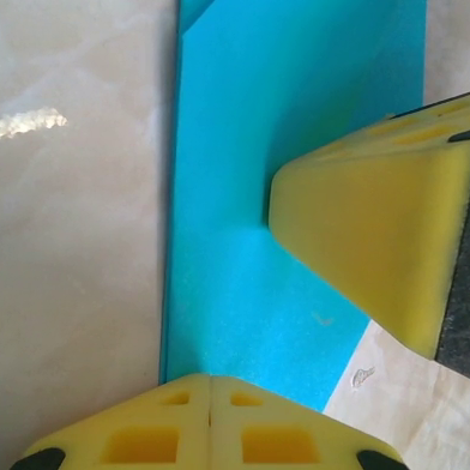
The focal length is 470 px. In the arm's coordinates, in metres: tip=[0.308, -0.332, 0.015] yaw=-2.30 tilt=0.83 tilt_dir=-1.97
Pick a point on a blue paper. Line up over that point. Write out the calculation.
Blue paper: at (303, 25)
Spot straight below the gripper: (201, 394)
Offset right in the picture ~ 0.028 m
Offset up in the picture ~ 0.073 m
Picture right, in the arm's axes = (cos(yaw), sin(yaw)) = (cos(-2.30), sin(-2.30)) = (-0.666, -0.746)
Picture up, in the arm's axes = (-sin(yaw), cos(yaw)) = (0.746, -0.666)
Move = offset right * picture right + offset up * picture up = 0.028 * (-0.666, -0.746) + 0.073 * (0.746, -0.666) = (0.036, -0.070) m
Target = tip + move = (0.308, -0.332) + (0.036, -0.070) = (0.344, -0.402) m
Distance to move = sqrt(0.036**2 + (-0.070)**2) = 0.079 m
Lined up already (within 0.02 m)? 0.079 >= 0.02, so no
